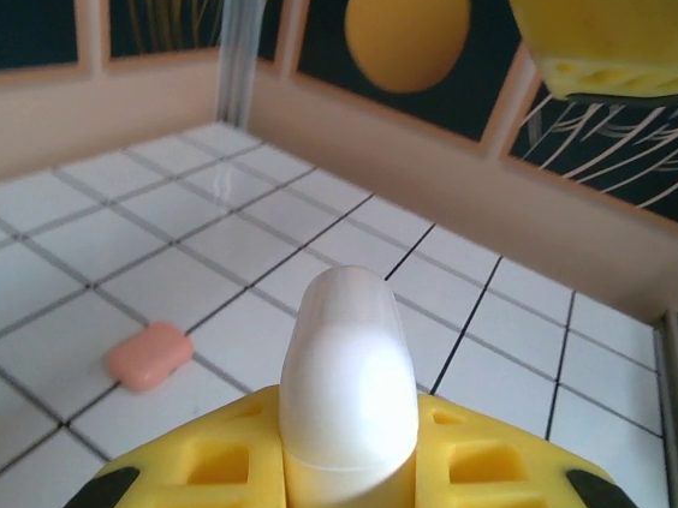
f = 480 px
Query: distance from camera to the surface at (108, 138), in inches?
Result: Maybe 24.9 in.
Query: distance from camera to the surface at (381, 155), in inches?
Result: Maybe 29.1 in.
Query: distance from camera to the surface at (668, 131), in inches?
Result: Maybe 21.9 in.
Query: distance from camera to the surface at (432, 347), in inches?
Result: Maybe 18.3 in.
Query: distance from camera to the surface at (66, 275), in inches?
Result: Maybe 16.8 in.
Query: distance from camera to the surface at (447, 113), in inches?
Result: Maybe 26.3 in.
